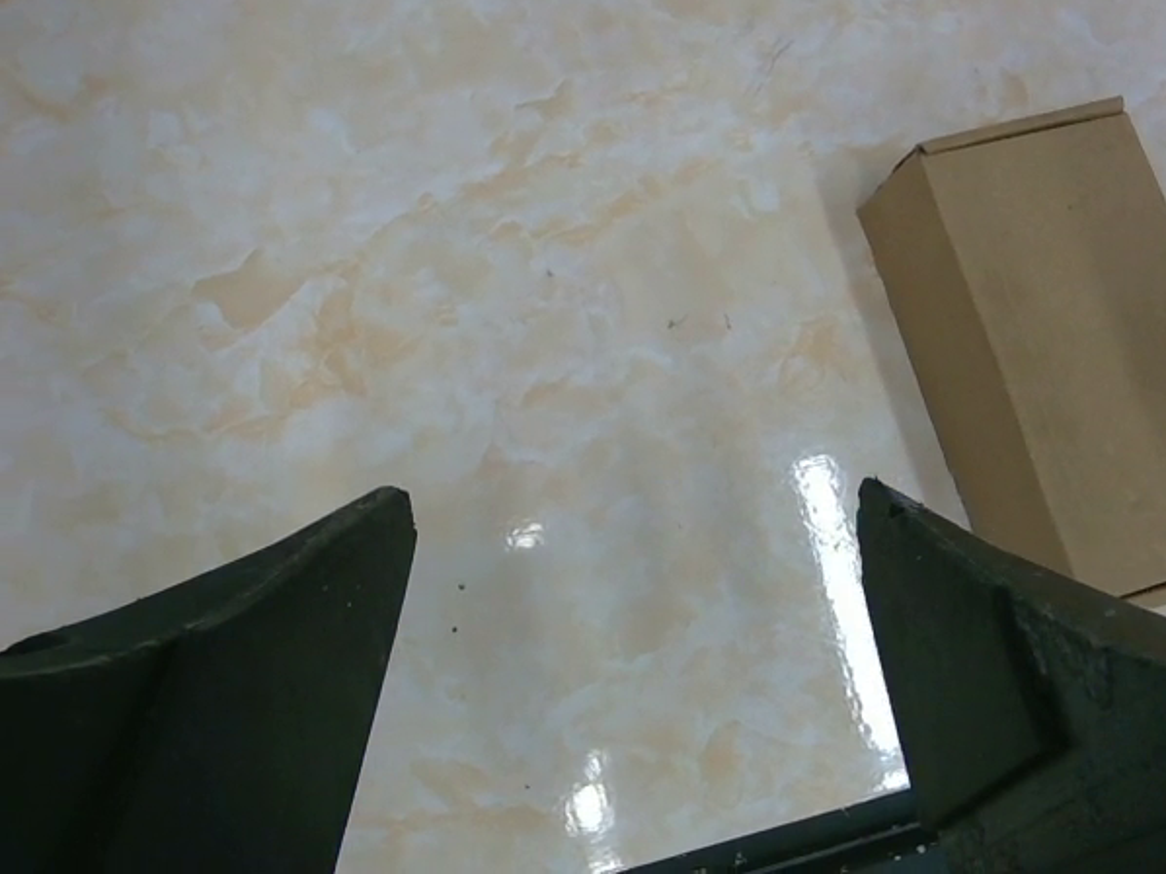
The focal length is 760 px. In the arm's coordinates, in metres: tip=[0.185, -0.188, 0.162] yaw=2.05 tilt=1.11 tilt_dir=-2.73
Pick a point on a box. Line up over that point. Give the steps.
Box: pixel (1073, 361)
Going straight down, the gripper lands at: (586, 546)
Offset right in the picture ≈ 0.171 m
Offset up in the picture ≈ 0.063 m
Picture right, in the arm's axes = (cos(yaw), sin(yaw)) = (cos(2.05), sin(2.05)) = (-0.461, 0.887)
Picture up, in the arm's axes = (-sin(yaw), cos(yaw)) = (-0.887, -0.461)
Move = offset right × picture right + offset up × picture up = 0.171 × (-0.461, 0.887) + 0.063 × (-0.887, -0.461) = (-0.135, 0.123) m
Goal = tip + move = (0.185, -0.188) + (-0.135, 0.123) = (0.050, -0.065) m
Distance to move = √((-0.135)² + 0.123²) = 0.183 m
Lined up already (within 0.02 m)? 0.183 ≥ 0.02, so no
